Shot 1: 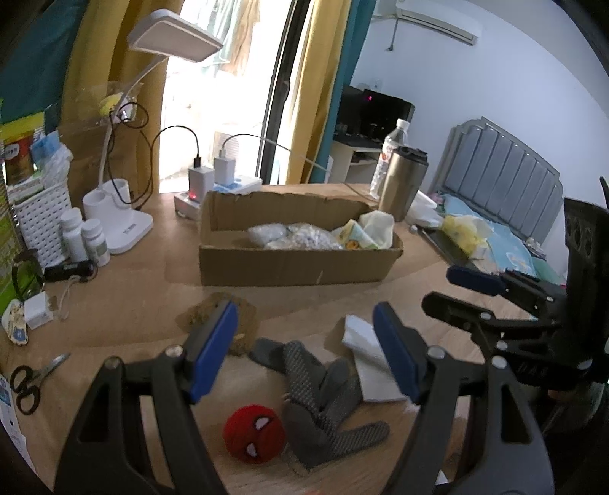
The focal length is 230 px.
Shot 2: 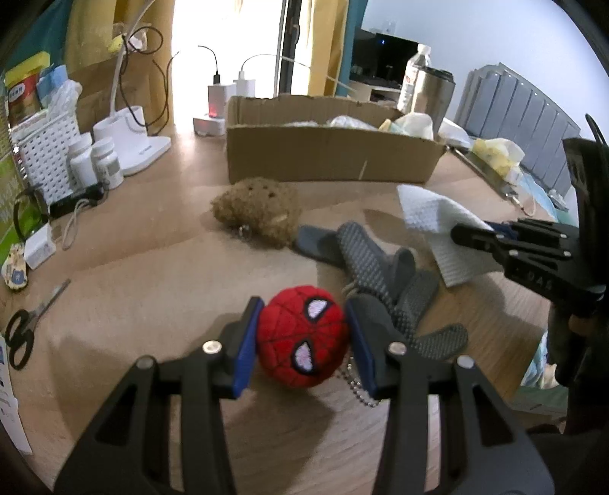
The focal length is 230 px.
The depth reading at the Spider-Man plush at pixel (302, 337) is 0.096 m.
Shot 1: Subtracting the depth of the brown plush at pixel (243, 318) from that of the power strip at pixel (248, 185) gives 0.251 m.
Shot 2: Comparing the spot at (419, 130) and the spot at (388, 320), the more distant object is the spot at (419, 130).
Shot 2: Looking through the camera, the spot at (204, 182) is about 0.231 m away.
